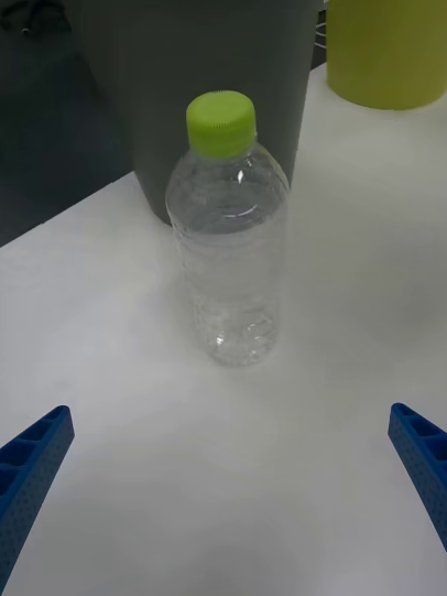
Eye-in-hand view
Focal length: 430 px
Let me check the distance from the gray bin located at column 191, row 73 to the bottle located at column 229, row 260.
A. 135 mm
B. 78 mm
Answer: A. 135 mm
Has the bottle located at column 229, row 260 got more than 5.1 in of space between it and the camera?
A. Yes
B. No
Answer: A. Yes
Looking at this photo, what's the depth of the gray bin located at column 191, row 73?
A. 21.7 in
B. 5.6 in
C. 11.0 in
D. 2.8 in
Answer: C. 11.0 in
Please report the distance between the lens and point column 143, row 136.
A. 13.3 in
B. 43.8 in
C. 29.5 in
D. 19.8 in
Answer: A. 13.3 in
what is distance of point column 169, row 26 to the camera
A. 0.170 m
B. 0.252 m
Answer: B. 0.252 m
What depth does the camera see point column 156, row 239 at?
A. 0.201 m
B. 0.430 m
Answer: B. 0.430 m
